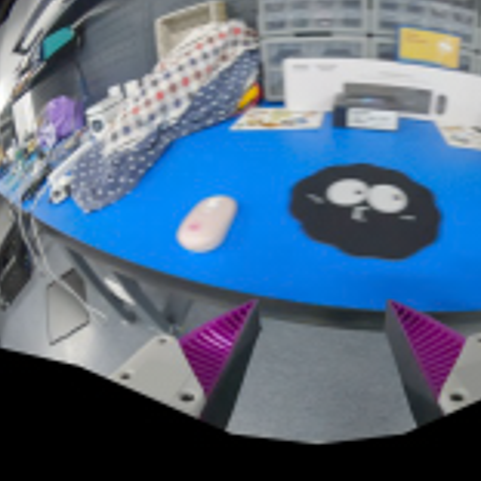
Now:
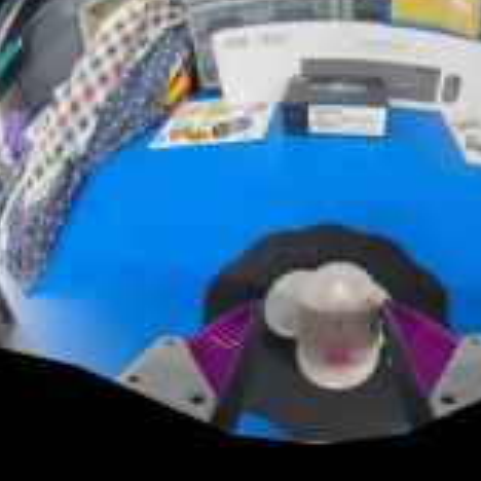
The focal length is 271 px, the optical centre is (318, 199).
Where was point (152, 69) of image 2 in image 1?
[235, 77]
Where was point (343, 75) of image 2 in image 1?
[370, 93]
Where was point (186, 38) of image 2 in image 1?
[258, 60]
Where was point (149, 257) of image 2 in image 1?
[245, 177]
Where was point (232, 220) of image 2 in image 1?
[304, 161]
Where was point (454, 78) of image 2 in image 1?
[442, 97]
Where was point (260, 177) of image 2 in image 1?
[319, 145]
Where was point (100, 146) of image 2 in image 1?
[187, 123]
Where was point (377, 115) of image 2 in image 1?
[391, 115]
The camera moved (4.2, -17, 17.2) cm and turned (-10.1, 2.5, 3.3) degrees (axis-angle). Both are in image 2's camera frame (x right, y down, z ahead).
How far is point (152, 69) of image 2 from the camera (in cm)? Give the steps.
Match in image 1: (235, 77)
Lens distortion: too large to triangulate
Estimated depth ≈ 38.0 cm
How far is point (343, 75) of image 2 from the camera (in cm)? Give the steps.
Match in image 1: (370, 93)
Lens distortion: too large to triangulate
Estimated depth ≈ 39.4 cm
